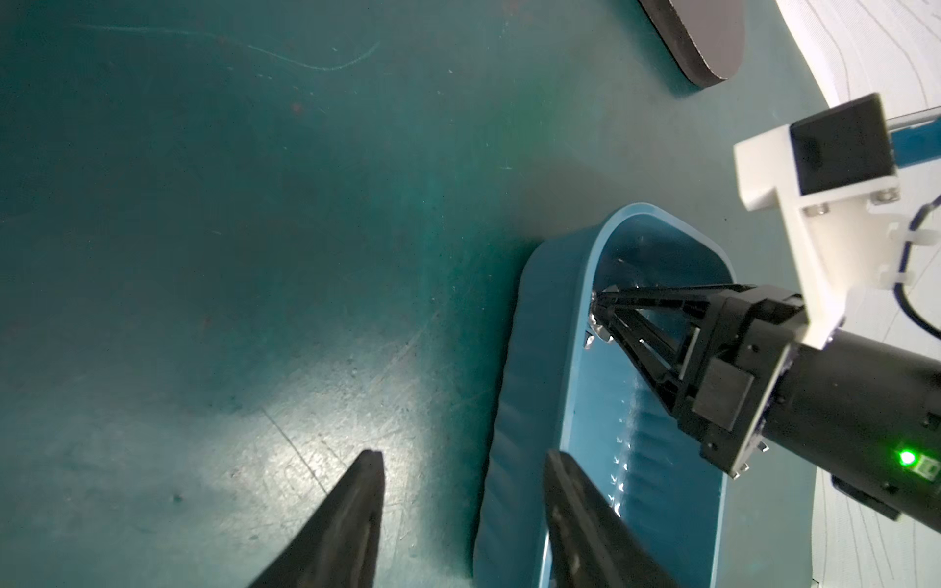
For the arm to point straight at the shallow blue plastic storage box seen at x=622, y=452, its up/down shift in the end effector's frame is 5.4 inches down.
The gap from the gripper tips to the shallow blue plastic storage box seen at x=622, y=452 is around 8.5 inches.
